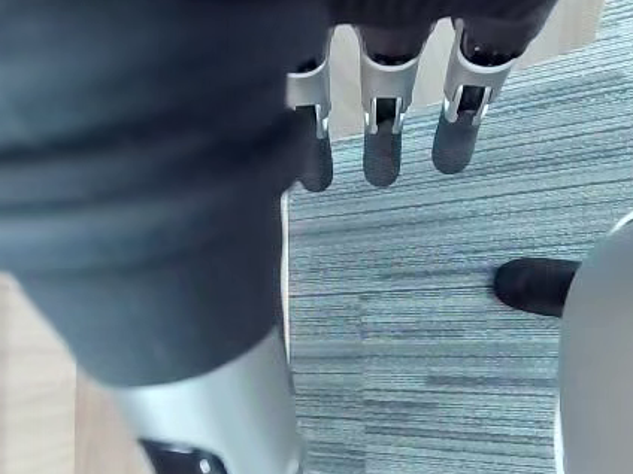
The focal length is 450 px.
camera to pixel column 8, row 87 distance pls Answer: Roughly 1.4 in.
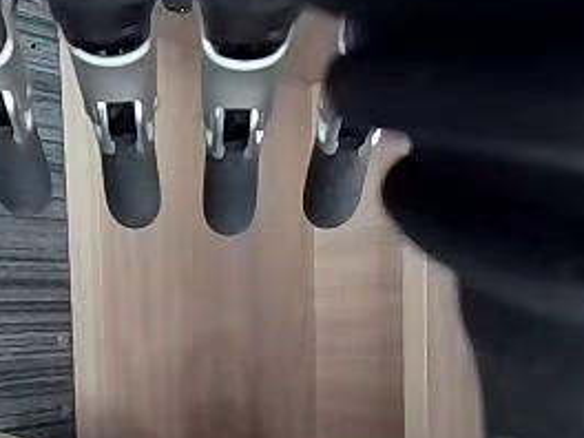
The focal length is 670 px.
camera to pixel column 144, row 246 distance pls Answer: Roughly 29.7 in.
